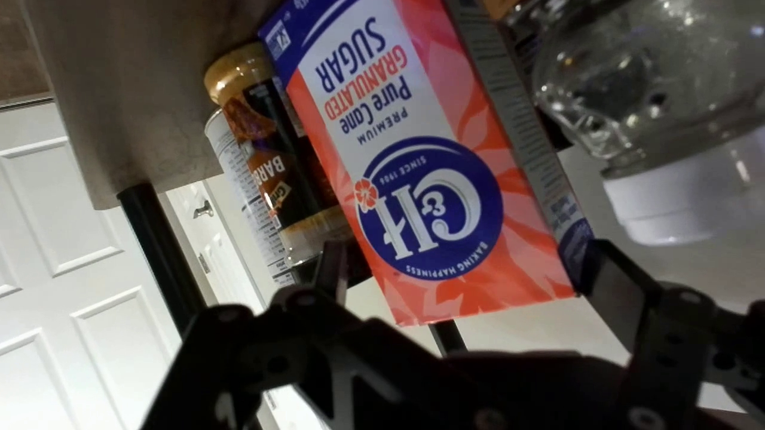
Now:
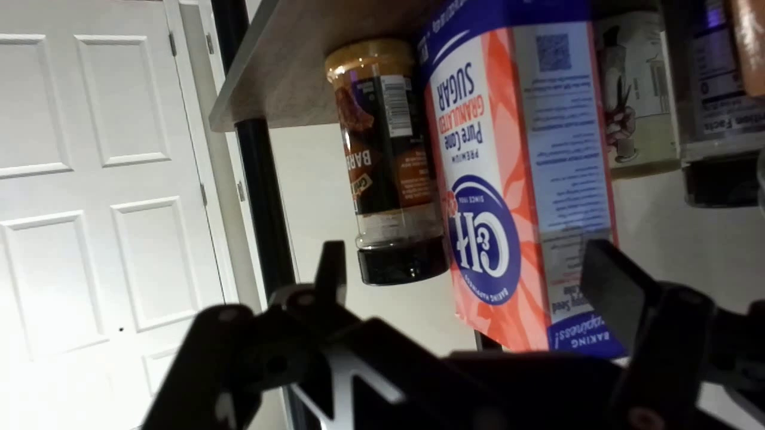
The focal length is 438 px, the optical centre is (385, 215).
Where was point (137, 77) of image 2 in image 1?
[69, 178]
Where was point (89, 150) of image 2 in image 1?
[35, 263]
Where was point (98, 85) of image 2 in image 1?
[30, 196]
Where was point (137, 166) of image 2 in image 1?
[90, 267]
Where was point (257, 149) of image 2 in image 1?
[147, 215]
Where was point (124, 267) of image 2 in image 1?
[98, 375]
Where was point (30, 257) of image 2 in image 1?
out of view
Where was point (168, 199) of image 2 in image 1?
[130, 291]
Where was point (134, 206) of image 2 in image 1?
[95, 309]
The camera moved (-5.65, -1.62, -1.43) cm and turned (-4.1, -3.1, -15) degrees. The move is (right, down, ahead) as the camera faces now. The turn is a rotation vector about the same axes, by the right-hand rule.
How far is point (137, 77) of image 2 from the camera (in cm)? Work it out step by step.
Match in image 1: (69, 178)
Lens distortion: small
Corrected for the turn = (69, 178) rotated by (4.1, 3.1, 15) degrees = (123, 72)
Shift in x = 123 − 137 = -14 px
Pixels from centre = 123 − 385 = -262 px
Depth = (focal length × move right − pixels from centre × move ahead) ÷ shift = (438 × (-5.65) − (-262) × (-1.43)) ÷ (-14) = (-2474.7 − 374.66) ÷ (-14) = -2849.36 ÷ (-14) = 203.5 cm
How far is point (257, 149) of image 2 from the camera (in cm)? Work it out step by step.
Match in image 1: (147, 215)
Lens distortion: small
Corrected for the turn = (147, 215) rotated by (4.1, 3.1, 15) degrees = (187, 127)
Shift in x = 187 − 257 = -70 px
Pixels from centre = 187 − 385 = -198 px
Depth = (focal length × move right − pixels from centre × move ahead) ÷ shift = (438 × (-5.65) − (-198) × (-1.43)) ÷ (-70) = (-2474.7 − 283.14) ÷ (-70) = -2757.84 ÷ (-70) = 39.4 cm
